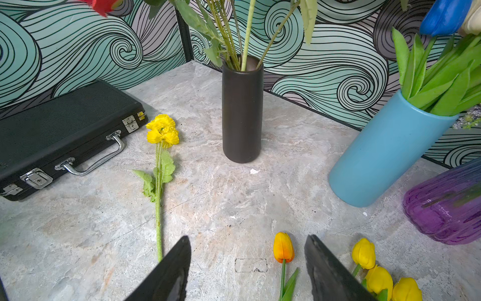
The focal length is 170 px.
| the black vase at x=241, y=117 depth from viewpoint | 33.6 cm. |
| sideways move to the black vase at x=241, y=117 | 0.8 cm to the left. |
